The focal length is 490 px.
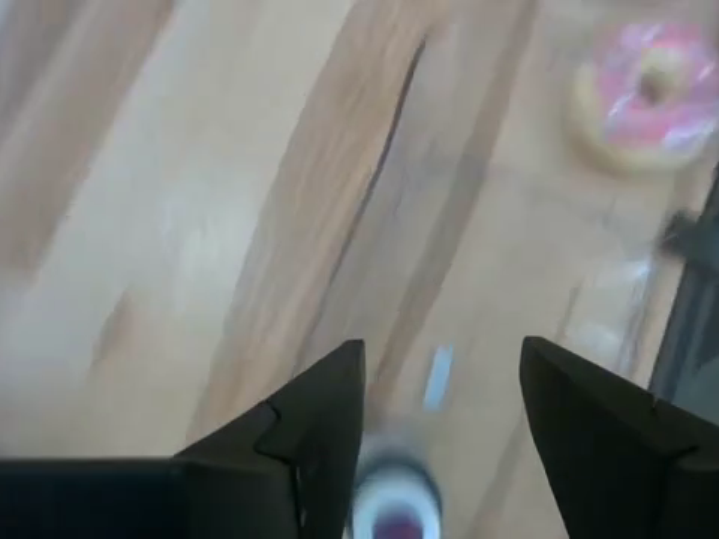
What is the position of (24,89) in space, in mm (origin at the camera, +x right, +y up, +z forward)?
(-174, 95, 270)

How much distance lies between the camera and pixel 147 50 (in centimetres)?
27.3

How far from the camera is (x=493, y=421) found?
248mm

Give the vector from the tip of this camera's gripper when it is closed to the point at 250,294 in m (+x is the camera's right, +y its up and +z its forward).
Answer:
(-0.076, 0.007, 0.149)

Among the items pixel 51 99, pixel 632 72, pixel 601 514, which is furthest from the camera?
pixel 51 99

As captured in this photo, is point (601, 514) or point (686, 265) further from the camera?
point (686, 265)

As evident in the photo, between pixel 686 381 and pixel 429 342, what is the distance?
14.7 cm

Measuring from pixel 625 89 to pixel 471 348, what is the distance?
0.520 ft

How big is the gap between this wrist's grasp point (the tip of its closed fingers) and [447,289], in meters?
0.152

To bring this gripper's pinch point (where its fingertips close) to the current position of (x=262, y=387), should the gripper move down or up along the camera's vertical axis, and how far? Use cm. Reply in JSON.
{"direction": "down", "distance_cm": 4.0}

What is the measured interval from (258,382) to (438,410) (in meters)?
0.093

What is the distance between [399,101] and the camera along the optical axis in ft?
0.887

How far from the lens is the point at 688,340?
0.254m

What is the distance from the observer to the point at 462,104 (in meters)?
0.270

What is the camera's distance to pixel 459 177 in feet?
0.869

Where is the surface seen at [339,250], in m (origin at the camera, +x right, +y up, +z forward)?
(-0.010, 0.010, 0.260)

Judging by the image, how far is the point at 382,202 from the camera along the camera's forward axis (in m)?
0.263

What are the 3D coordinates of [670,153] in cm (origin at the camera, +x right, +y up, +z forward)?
(16.4, 6.1, 24.0)

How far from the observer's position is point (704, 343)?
254 mm

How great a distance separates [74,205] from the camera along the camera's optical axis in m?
0.262

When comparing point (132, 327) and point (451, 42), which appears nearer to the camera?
point (132, 327)

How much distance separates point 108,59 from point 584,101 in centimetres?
25.6

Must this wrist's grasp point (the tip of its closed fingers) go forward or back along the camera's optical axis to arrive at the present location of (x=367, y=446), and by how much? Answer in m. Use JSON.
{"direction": "forward", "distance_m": 0.139}

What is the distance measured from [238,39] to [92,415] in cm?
21.0

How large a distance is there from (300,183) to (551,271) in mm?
145

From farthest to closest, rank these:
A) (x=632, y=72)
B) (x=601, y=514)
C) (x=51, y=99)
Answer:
(x=51, y=99), (x=632, y=72), (x=601, y=514)

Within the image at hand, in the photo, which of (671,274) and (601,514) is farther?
(671,274)
